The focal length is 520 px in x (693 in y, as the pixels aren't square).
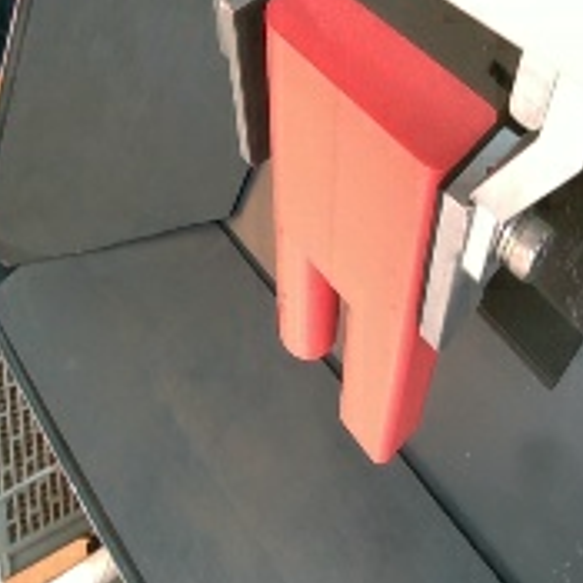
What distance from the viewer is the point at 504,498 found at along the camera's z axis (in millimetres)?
386

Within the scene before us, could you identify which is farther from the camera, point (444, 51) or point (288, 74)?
point (444, 51)

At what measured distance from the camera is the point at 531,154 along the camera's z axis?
0.09 metres

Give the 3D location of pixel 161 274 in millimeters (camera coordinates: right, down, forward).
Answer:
(-122, -11, 504)

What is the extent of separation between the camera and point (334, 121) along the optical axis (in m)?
0.12

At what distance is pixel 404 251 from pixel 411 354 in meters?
0.03

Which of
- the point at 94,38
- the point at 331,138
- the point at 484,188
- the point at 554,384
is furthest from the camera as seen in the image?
the point at 94,38

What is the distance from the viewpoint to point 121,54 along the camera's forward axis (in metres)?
0.45

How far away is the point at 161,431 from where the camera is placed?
0.44 metres

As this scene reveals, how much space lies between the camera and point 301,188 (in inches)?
5.83

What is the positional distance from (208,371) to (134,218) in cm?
13.8

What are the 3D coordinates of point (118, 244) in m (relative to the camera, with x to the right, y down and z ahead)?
(-0.169, -0.034, 0.522)

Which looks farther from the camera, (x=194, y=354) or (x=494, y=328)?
(x=194, y=354)

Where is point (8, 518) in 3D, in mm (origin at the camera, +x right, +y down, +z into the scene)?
(-440, 266, 826)

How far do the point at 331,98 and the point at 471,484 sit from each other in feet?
1.12

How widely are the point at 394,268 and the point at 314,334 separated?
0.219 ft

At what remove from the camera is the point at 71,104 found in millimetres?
465

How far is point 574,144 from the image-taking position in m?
0.09

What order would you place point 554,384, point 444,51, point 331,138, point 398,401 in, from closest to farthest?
1. point 331,138
2. point 398,401
3. point 554,384
4. point 444,51

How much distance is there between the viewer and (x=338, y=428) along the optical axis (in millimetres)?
435

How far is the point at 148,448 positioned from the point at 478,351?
275mm

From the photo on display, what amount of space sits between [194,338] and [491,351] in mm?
255
